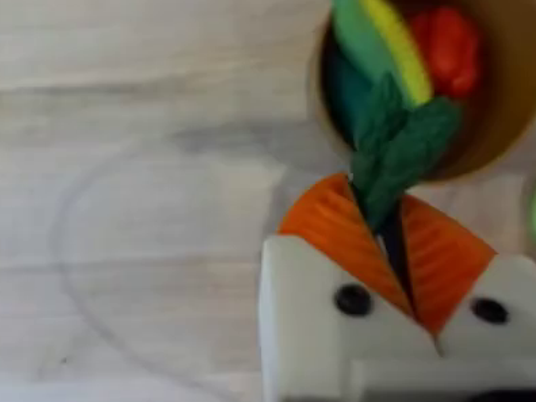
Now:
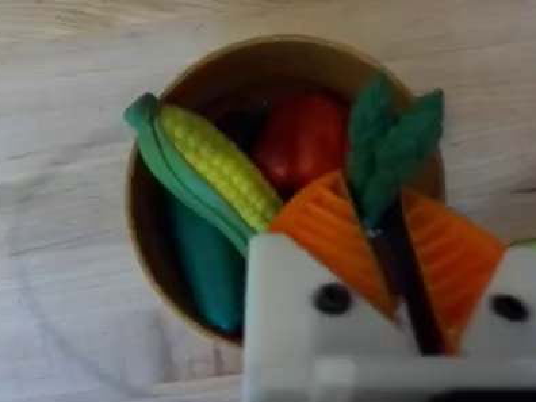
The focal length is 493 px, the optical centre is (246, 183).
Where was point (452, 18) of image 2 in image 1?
out of view
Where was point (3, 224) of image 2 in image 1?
[165, 107]
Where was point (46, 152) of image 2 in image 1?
[204, 51]
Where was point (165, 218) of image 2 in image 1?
[333, 88]
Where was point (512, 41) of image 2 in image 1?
out of view
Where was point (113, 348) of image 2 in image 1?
[249, 212]
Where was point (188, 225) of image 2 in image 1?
[355, 91]
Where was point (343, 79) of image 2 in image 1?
out of view
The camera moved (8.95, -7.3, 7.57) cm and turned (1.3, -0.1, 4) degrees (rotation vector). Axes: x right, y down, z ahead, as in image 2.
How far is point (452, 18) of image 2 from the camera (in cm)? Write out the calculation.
In image 1: out of view, so can't triangulate
Depth by eye ≈ 30.7 cm
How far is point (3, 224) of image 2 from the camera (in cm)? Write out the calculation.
In image 1: (165, 107)
Lens distortion: small
With the camera's turn undone = (165, 107) rotated by (-1.3, 0.1, -4) degrees = (161, 124)
Parallax in x = 161 − 3 = 158 px
Pixels from centre = 161 − 246 = -85 px
Depth = (focal length × move right − pixels from centre × move ahead) / parallax = (493 × 8.95 − (-85) × 7.57) / 158 = (4412.35 − (-643.45)) / 158 = 5055.8 / 158 = 32.0 cm
